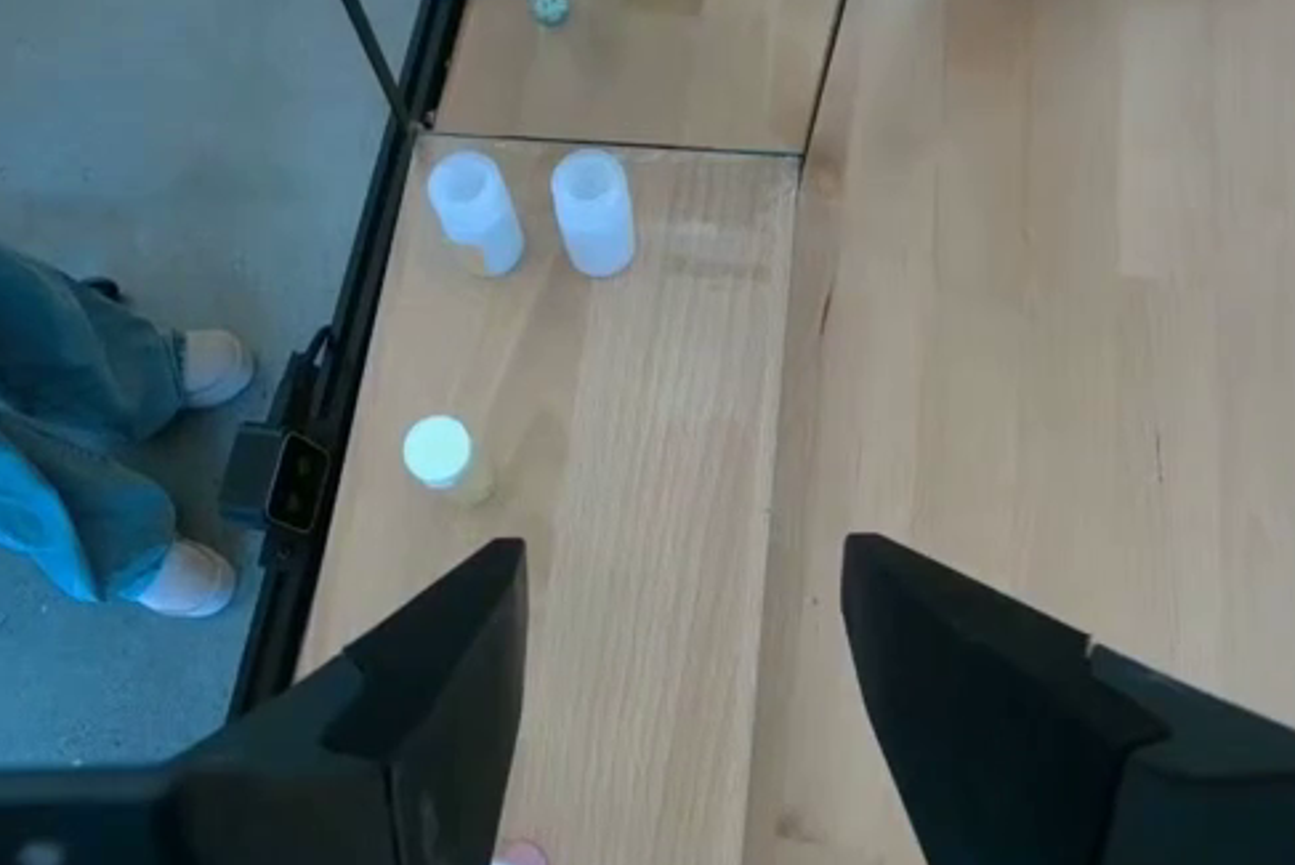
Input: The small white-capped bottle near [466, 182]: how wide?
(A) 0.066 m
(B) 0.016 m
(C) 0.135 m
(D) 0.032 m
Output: (D) 0.032 m
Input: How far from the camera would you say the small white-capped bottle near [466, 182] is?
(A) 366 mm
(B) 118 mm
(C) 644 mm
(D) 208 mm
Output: (A) 366 mm
